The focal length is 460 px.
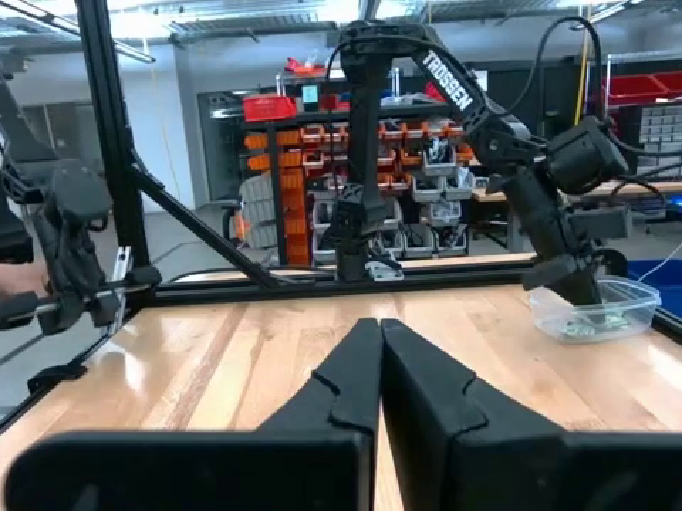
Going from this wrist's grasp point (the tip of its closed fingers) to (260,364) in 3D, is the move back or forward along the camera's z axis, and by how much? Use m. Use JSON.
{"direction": "forward", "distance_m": 0.434}

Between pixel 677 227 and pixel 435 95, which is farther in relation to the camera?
pixel 677 227

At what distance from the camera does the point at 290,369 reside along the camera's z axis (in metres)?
0.524

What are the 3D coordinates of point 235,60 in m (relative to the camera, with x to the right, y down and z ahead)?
(-1.145, -2.106, 4.930)

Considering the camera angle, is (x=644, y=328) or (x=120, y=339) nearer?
(x=644, y=328)

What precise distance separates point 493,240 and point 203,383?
10.622ft

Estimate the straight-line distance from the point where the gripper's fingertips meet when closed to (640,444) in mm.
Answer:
77

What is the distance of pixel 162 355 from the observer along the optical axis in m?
0.581

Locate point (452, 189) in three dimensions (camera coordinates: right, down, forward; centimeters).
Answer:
(54.3, -32.2, 225.9)

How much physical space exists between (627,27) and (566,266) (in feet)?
17.688

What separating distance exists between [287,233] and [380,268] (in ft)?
6.733

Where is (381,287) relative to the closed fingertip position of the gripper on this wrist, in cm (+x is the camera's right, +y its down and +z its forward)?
(5.8, 3.4, 65.2)

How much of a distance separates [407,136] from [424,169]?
0.178 meters

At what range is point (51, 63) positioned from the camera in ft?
15.595

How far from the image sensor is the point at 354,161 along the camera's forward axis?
0.716 m

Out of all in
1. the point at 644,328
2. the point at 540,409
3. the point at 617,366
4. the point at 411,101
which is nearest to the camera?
the point at 540,409

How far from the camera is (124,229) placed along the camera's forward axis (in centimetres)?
73.1

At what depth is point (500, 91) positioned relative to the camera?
440.0 centimetres

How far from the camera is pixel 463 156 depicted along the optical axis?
2276mm

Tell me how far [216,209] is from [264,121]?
2606 mm

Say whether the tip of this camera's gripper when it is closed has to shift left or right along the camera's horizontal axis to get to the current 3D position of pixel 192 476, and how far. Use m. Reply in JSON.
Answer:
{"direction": "left", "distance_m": 0.019}

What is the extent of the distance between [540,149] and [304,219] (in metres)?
2.243

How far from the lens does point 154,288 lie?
2.594 feet

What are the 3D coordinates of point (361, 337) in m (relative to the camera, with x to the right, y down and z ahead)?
(0.004, 0.016, 0.091)

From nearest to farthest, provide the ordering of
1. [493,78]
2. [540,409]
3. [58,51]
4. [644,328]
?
[540,409] → [644,328] → [493,78] → [58,51]

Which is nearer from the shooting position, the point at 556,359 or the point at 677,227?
the point at 556,359

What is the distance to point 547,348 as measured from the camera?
534 millimetres
